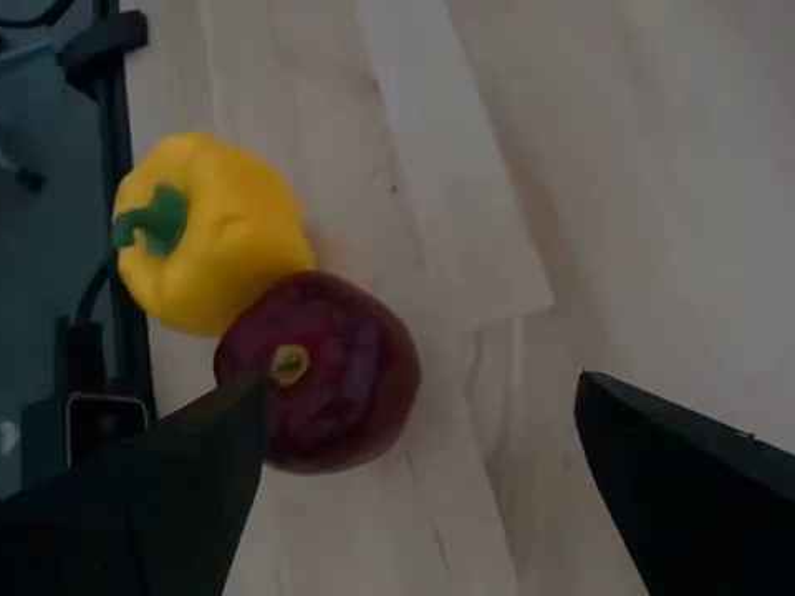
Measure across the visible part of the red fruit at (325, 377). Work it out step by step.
Actual size ≈ 6.4 cm
Opposite edges: (269, 288), (376, 456)
Size in the image = √((376 − 269)² + (456 − 288)²) = 199 px
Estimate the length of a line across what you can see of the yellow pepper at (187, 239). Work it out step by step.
Actual size ≈ 7.1 cm
Opposite edges: (126, 284), (276, 175)
Size in the image = √((276 − 126)² + (284 − 175)²) = 185 px
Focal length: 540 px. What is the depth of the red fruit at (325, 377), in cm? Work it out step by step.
Distance = focal length × actual size / size in the image = 540 × 6.4 / 199 = 17.4 cm
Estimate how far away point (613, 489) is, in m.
0.093
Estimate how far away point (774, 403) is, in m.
0.190
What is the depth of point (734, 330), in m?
0.200
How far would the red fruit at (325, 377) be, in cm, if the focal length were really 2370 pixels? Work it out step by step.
Distance = focal length × actual size / size in the image = 2370 × 6.4 / 199 = 76.2 cm
